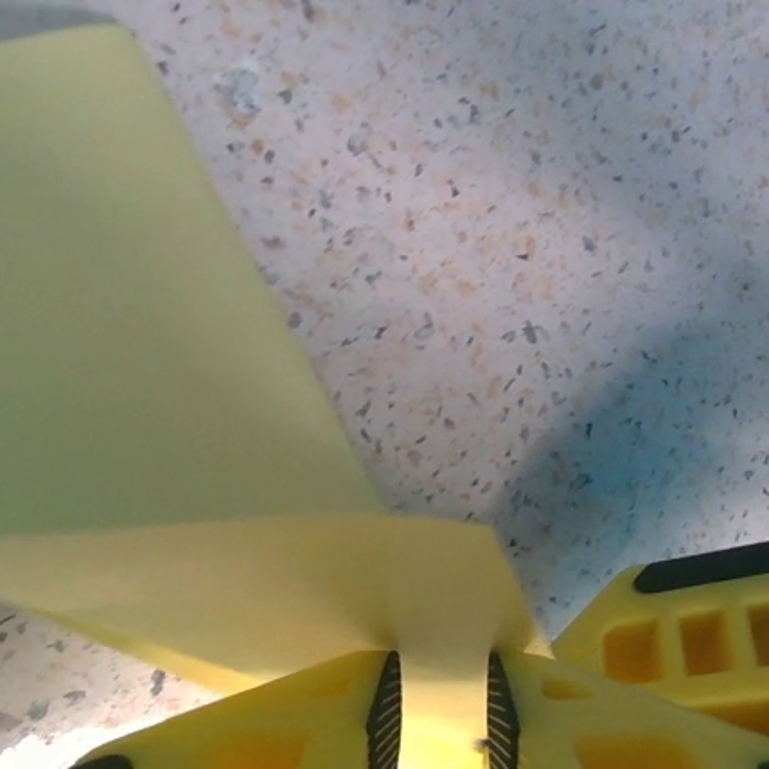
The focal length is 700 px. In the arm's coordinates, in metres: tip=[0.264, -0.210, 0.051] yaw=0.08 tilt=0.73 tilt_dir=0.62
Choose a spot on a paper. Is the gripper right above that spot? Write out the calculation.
Paper: pixel (85, 376)
Going straight down, the gripper lands at: (307, 599)
Offset right in the picture ≈ -0.035 m
Offset up in the picture ≈ 0.042 m
Picture right, in the arm's axes = (cos(yaw), sin(yaw)) = (cos(0.08), sin(0.08)) = (0.997, 0.080)
Picture up, in the arm's axes = (-sin(yaw), cos(yaw)) = (-0.080, 0.997)
Move = offset right · picture right + offset up · picture up = -0.035 · (0.997, 0.080) + 0.042 · (-0.080, 0.997) = (-0.038, 0.039) m
New position = tip + move = (0.264, -0.210) + (-0.038, 0.039) = (0.226, -0.171) m
Distance to move = √((-0.038)² + 0.039²) = 0.054 m
Lined up (within 0.02 m)? 0.054 ≥ 0.02, so no
